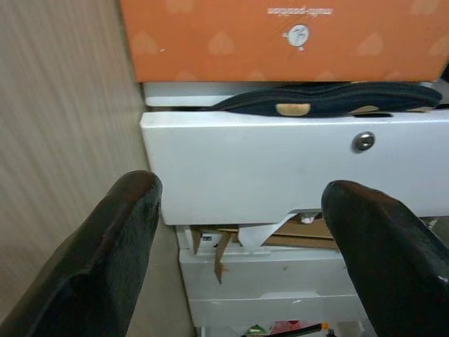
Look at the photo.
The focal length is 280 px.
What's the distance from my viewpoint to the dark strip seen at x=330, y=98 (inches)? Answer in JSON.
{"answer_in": 10.1}
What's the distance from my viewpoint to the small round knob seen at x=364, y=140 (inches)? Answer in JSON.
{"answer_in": 11.0}
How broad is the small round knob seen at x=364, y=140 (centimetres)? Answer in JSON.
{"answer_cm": 2.2}
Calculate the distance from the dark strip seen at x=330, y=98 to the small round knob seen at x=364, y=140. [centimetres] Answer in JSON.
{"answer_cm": 6.0}
